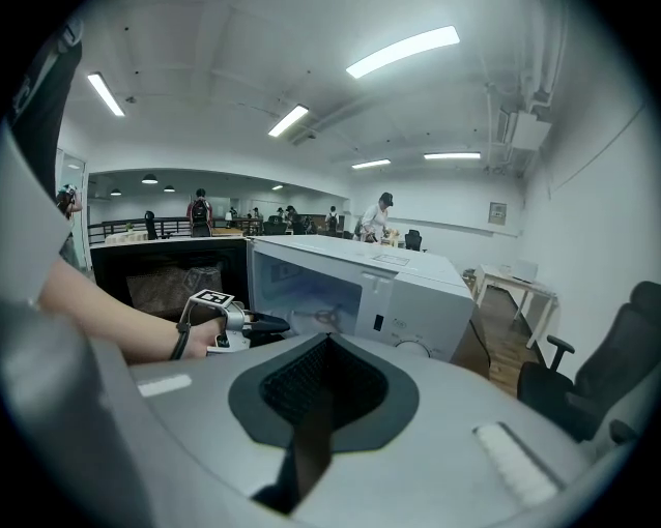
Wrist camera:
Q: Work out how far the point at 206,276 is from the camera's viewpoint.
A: 30.7cm
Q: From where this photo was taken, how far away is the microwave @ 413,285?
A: 14.1cm
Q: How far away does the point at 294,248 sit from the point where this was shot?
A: 27.5cm
